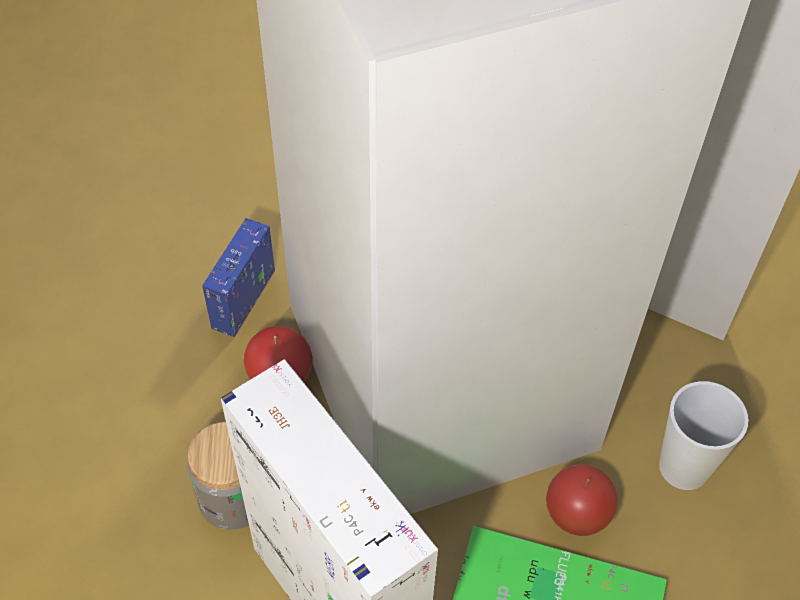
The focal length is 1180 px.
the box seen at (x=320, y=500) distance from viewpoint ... 77.8 centimetres
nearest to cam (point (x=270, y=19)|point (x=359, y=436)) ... Point (x=270, y=19)
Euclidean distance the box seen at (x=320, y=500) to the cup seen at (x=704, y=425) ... 44.3 centimetres
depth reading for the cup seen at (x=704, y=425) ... 107.2 centimetres
